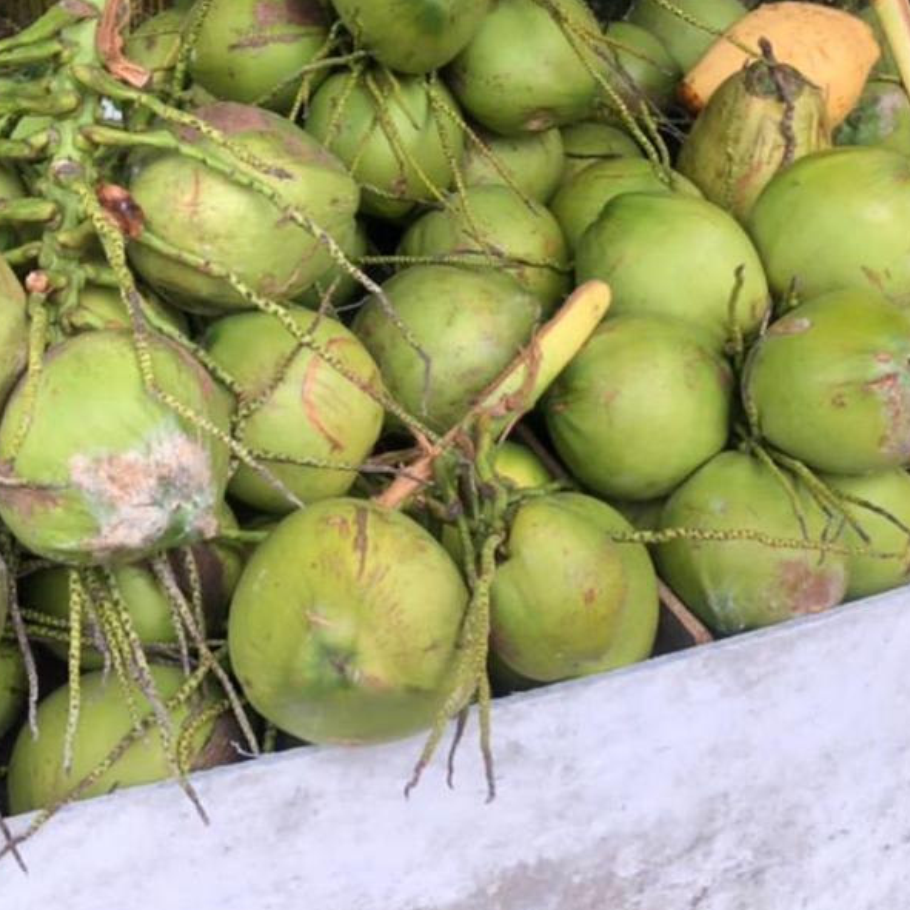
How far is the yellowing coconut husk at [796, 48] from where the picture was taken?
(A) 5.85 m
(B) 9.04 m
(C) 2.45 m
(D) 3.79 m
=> (C)
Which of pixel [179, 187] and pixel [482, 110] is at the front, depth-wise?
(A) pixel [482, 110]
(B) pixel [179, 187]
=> (B)
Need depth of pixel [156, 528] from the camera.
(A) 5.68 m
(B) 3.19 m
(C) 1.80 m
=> (C)
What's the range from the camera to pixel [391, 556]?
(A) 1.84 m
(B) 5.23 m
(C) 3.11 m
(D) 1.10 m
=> (A)
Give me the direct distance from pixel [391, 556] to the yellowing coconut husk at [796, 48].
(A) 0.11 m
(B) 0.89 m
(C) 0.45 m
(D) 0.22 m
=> (B)
